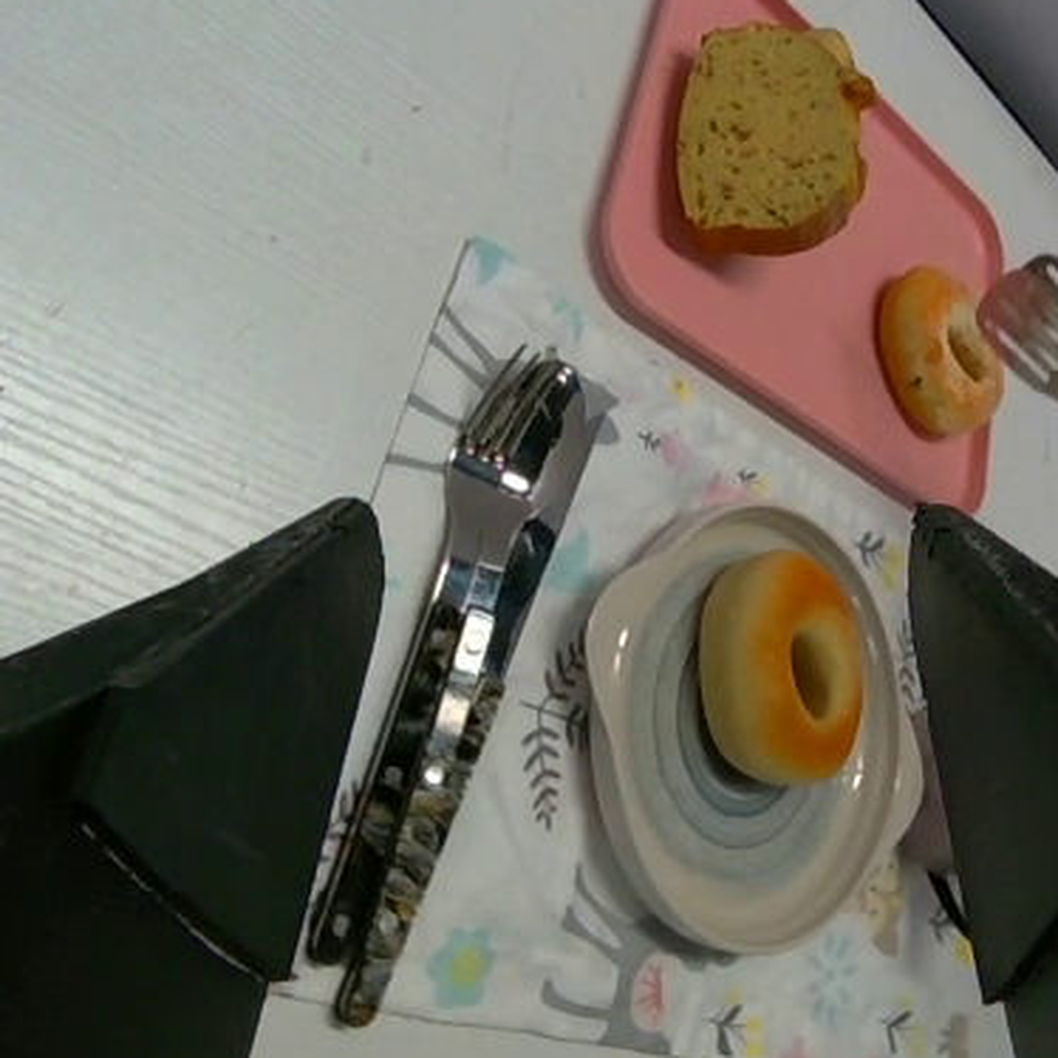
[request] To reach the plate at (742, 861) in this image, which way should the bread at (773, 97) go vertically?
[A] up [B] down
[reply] B
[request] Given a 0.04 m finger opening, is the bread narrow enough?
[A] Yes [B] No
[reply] B
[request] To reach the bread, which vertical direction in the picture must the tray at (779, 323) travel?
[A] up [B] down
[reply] A
